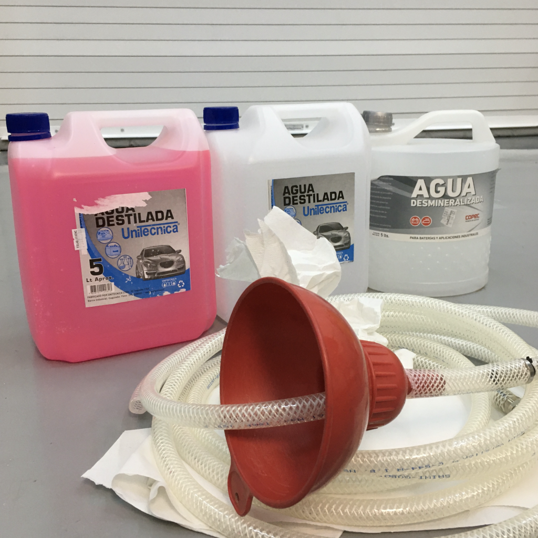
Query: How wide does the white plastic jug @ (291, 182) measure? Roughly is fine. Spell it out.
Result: Two hundred twenty-seven millimetres.
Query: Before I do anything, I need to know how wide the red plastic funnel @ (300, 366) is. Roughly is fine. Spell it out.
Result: One hundred sixty-five millimetres.
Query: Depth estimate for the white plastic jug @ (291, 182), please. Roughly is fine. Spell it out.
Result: Eight hundred seventy-four millimetres.
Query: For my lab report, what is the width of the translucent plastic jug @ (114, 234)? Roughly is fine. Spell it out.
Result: Two hundred one millimetres.
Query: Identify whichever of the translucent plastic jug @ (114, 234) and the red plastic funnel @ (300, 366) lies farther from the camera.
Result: The translucent plastic jug.
